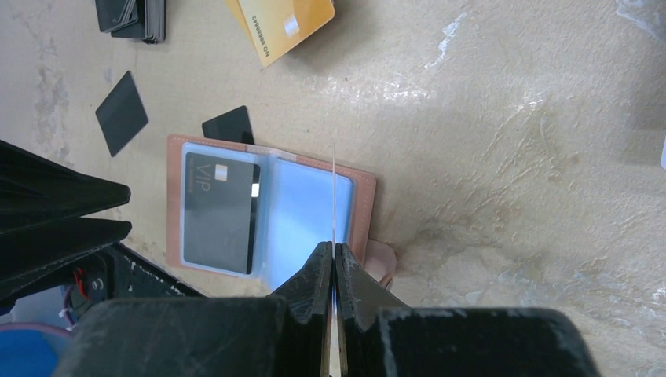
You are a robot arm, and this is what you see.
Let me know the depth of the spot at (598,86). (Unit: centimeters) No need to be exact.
~14 centimeters
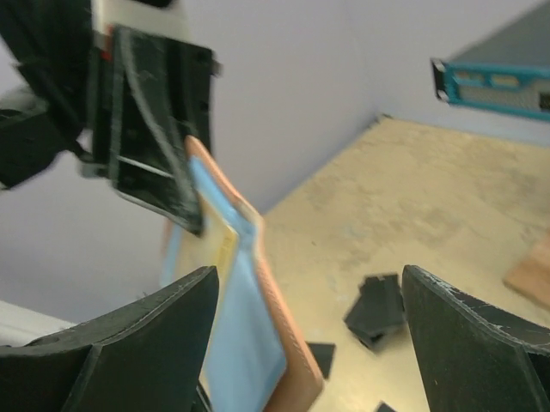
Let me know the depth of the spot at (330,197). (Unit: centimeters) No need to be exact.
~80 centimeters
